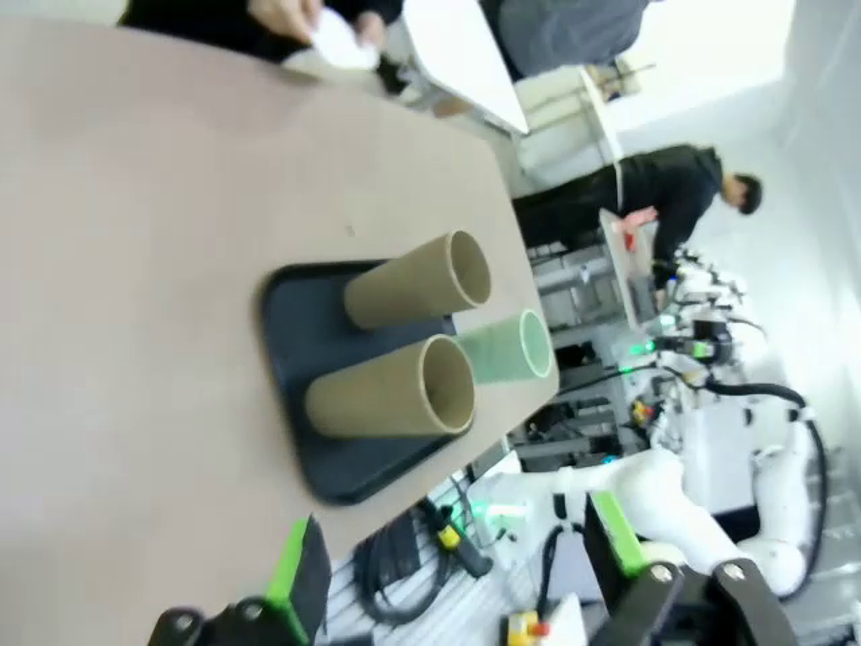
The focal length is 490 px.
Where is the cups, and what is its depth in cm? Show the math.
Position in the image: (405, 283)
Opposite edges: (344, 304), (488, 263)
Size in pixels = √((488 - 344)² + (304 - 263)²) = 150 px
Real size ≈ 17.1 cm
Distance = focal length × real size / size in pixels = 490 × 17.1 / 150 = 55.9 cm
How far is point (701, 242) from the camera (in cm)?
425.0
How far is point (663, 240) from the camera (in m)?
2.177
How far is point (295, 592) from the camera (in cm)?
9.6
